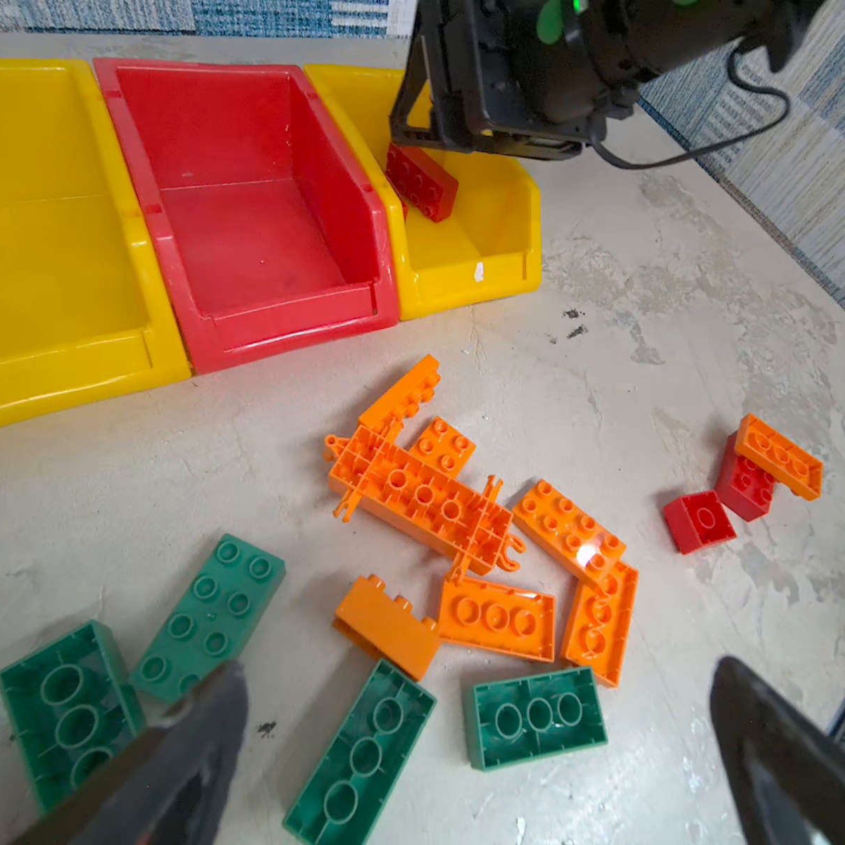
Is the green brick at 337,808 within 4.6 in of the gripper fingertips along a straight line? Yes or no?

No.

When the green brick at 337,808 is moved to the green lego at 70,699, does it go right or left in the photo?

left

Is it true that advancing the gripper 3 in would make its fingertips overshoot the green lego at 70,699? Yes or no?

Yes.

